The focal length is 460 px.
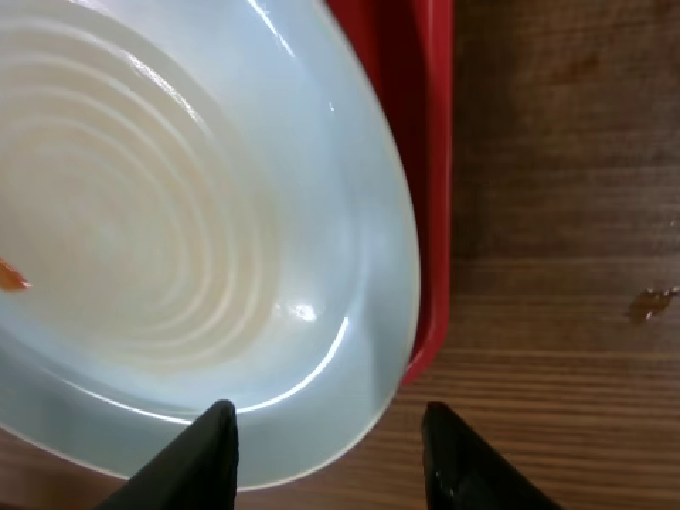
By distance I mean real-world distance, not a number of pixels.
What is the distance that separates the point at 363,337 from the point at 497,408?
0.220 feet

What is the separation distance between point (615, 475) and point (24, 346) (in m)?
0.22

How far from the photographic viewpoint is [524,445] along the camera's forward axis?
6.52 inches

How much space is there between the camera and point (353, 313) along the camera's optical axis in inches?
4.75

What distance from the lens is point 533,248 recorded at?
118 mm

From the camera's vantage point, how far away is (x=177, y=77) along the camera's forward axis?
4.10 inches

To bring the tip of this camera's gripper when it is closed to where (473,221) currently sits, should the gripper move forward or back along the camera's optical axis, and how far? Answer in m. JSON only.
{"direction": "forward", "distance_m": 0.022}

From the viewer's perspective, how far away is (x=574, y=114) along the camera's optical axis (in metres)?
0.10

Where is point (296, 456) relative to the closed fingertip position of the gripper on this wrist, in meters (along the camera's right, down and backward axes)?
(-0.011, 0.027, -0.044)

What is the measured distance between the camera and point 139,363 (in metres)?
0.17

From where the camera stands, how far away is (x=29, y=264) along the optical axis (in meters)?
0.15

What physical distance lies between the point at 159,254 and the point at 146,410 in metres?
0.08

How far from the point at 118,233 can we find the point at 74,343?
0.204 ft

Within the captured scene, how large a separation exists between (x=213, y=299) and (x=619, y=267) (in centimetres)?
11.1

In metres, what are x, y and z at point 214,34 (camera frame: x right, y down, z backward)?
(-0.027, -0.047, -0.096)

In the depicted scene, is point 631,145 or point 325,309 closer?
point 631,145

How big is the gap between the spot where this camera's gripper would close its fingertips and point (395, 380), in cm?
2.2

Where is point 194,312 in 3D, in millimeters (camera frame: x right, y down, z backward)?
(-46, 18, -144)

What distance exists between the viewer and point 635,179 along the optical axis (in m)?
0.10

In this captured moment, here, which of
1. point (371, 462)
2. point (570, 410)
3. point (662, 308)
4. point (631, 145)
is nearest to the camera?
point (631, 145)

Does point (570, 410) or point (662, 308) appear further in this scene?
point (570, 410)

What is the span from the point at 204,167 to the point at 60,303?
0.09m

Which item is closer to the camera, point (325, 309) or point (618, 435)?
point (325, 309)

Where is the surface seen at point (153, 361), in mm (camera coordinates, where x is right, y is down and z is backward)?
(-67, 38, -163)

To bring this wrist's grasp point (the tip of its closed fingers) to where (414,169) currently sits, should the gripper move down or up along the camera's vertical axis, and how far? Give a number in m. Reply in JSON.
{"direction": "up", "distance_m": 0.054}

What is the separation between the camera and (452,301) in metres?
0.13

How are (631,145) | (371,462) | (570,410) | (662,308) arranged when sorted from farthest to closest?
(371,462) > (570,410) > (662,308) > (631,145)
